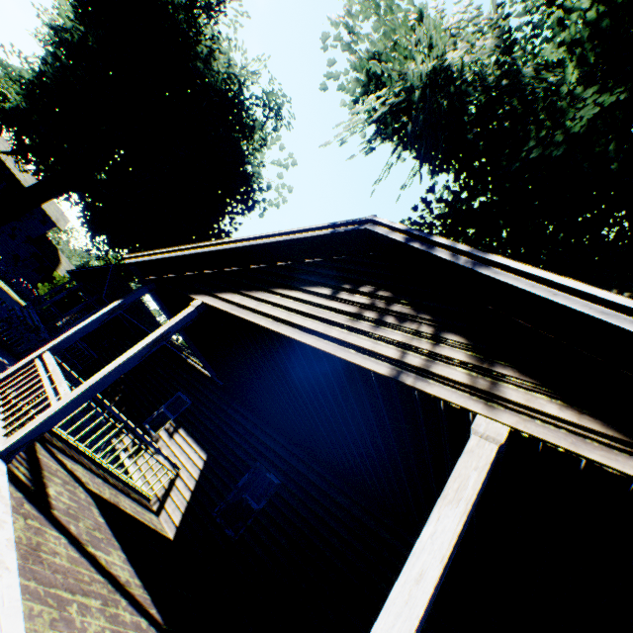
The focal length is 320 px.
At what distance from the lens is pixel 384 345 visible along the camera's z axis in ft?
11.6

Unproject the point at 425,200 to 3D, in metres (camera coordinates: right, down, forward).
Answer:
(2.70, -2.87, 7.82)

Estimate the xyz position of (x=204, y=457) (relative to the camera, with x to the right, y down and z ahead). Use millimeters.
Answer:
(-3300, 4143, 9305)

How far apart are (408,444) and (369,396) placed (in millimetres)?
812

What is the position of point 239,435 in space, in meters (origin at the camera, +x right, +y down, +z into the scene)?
(-2.30, 3.58, 9.52)

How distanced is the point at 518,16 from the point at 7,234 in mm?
50317

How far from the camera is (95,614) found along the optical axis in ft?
11.5

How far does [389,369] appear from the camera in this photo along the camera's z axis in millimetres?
3270

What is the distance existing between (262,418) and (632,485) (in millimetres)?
8568

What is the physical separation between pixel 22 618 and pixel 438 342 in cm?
440

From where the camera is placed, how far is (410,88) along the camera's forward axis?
5414 mm

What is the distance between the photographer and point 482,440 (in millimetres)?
2457

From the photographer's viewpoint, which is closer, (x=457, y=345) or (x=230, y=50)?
(x=457, y=345)

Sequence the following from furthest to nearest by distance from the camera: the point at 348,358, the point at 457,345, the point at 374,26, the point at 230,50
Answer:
the point at 230,50 → the point at 374,26 → the point at 348,358 → the point at 457,345

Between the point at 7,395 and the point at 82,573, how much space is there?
11.6 ft

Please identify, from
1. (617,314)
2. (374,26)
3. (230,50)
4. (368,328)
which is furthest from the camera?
(230,50)

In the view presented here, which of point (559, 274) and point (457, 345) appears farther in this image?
point (559, 274)

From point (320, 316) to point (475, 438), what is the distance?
2.41 m

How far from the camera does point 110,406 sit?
24.5ft

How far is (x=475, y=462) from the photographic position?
235cm

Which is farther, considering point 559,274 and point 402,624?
point 559,274

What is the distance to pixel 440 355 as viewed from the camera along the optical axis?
3.21 m

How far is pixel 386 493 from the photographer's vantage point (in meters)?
5.84
